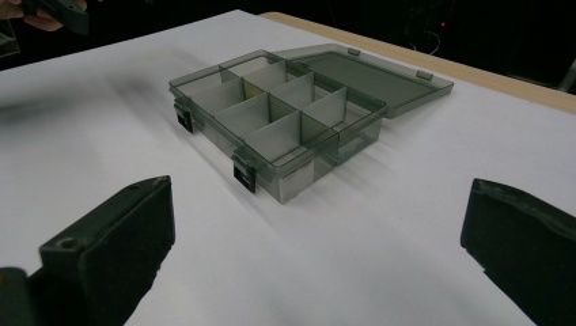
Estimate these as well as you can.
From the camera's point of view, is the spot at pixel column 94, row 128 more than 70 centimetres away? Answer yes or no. No
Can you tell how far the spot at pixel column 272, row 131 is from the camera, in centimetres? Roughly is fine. From the lens, the spot at pixel column 272, row 131 is about 26 centimetres away.
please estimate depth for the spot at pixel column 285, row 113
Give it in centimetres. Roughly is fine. In camera coordinates, the spot at pixel column 285, row 113 has a depth of 29 centimetres.
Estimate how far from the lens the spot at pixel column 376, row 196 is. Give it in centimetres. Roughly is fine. The z-distance from the camera to the spot at pixel column 376, row 196 is 24 centimetres.
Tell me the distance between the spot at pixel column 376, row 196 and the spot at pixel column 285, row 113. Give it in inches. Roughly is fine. The Euclidean distance from the spot at pixel column 376, row 196 to the spot at pixel column 285, row 113 measures 5 inches.
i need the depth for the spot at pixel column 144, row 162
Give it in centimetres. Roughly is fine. The distance from the camera to the spot at pixel column 144, row 162 is 29 centimetres.
